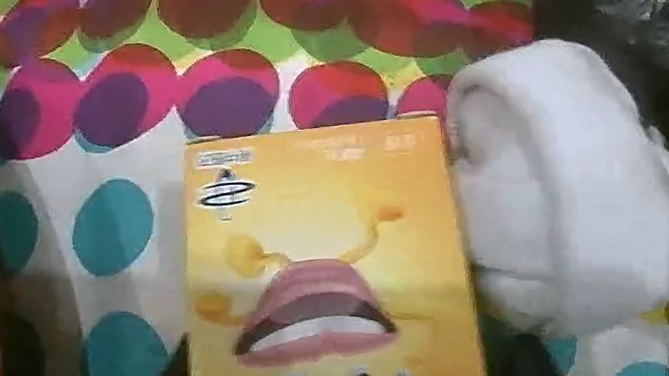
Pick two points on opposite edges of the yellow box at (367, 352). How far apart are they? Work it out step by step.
Actual size: about 5.0 cm
Opposite edges: (191, 371), (479, 341)
Size in pixels = sqrt((479 - 191)^2 + (371 - 341)^2) = 290 px
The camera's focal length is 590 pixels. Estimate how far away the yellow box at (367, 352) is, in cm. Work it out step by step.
Depth = focal length * actual size / size in pixels = 590 * 5.0 / 290 = 10.2 cm
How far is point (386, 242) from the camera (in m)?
0.10
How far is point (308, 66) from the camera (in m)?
0.15
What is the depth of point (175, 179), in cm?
14.0
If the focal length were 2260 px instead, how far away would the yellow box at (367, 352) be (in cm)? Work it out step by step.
Depth = focal length * actual size / size in pixels = 2260 * 5.0 / 290 = 39.0 cm
